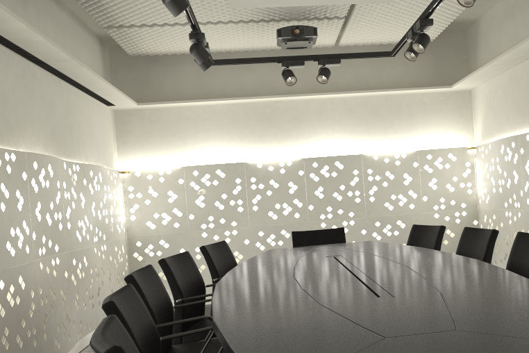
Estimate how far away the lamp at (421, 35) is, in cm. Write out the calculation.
Endpoints: (425, 17), (419, 53)
Actual span ≈ 23.1 cm
Apparent span = √((425 − 419)² + (53 − 17)²) = 36 px
Focal length ≈ 620 px
Depth = focal length × actual span / apparent span = 620 × 23.1 / 36 = 397.8 cm
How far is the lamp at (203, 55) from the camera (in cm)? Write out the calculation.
Endpoints: (191, 44), (210, 67)
Actual span ≈ 19.2 cm
Apparent span = √((210 − 191)² + (67 − 44)²) = 30 px
Depth = focal length × actual span / apparent span = 620 × 19.2 / 30 = 396.8 cm
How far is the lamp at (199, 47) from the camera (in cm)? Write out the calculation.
Endpoints: (190, 19), (205, 69)
Actual span ≈ 32.4 cm
Apparent span = √((205 − 190)² + (69 − 19)²) = 52 px
Depth = focal length × actual span / apparent span = 620 × 32.4 / 52 = 386.3 cm
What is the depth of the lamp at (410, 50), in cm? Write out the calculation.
Endpoints: (409, 32), (410, 61)
Actual span ≈ 19.6 cm
Apparent span = √((410 − 409)² + (61 − 32)²) = 29 px
Depth = focal length × actual span / apparent span = 620 × 19.6 / 29 = 419.0 cm
